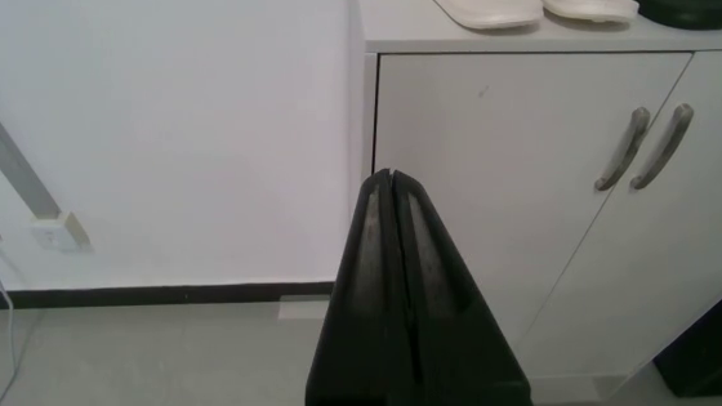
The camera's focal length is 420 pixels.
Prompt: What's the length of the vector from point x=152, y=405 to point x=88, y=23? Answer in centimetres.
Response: 56.6 cm

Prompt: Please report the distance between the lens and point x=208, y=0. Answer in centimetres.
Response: 43.7 cm

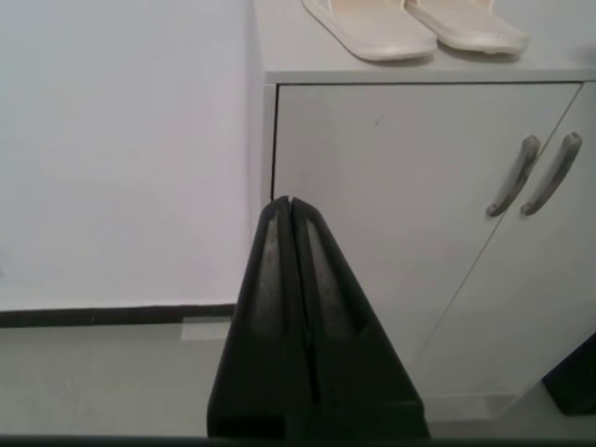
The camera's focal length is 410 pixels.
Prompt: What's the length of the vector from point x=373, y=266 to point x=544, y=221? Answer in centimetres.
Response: 15.1 cm

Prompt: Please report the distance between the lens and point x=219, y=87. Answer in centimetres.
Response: 47.1 cm

